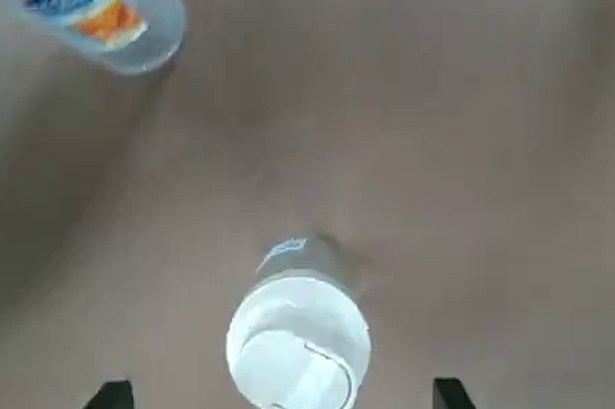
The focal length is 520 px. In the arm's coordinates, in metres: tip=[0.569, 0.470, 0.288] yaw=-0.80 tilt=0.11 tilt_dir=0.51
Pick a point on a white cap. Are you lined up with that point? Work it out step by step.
White cap: pixel (298, 344)
Spot straight below the gripper: (290, 362)
Offset right in the picture ≈ 0.003 m
Offset up in the picture ≈ 0.006 m
Picture right, in the arm's axes = (cos(yaw), sin(yaw)) = (cos(-0.80), sin(-0.80)) = (0.697, -0.717)
Picture up, in the arm's axes = (-sin(yaw), cos(yaw)) = (0.717, 0.697)
Move = offset right × picture right + offset up × picture up = 0.003 × (0.697, -0.717) + 0.006 × (0.717, 0.697) = (0.006, 0.002) m
New position = tip + move = (0.569, 0.470) + (0.006, 0.002) = (0.575, 0.472) m
Distance to move = √(0.006² + 0.002²) = 0.006 m
Lined up (within 0.02 m)? 0.006 < 0.02, so yes
